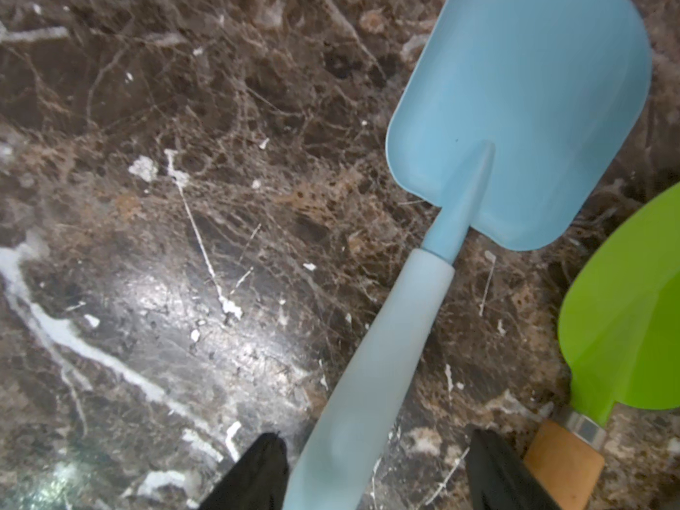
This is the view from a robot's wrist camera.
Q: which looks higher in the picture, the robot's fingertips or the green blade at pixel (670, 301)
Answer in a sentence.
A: The green blade at pixel (670, 301) is higher in the picture.
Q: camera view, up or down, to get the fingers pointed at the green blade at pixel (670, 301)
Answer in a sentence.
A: Go up to aim at the green blade at pixel (670, 301).
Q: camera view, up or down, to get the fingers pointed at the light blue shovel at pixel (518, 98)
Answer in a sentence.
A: Go up to aim at the light blue shovel at pixel (518, 98).
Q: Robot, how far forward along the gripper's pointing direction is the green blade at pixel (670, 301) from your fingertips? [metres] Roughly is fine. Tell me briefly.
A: Close to 0.05 metres.
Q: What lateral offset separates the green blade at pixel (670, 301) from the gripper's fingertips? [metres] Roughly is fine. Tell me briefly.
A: Should be 0.11 metres to the right.
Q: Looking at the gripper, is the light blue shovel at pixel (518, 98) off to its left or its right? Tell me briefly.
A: Right, judging by the image.
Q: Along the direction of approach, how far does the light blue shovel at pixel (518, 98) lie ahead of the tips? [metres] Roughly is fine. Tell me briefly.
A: About 0.06 metres.
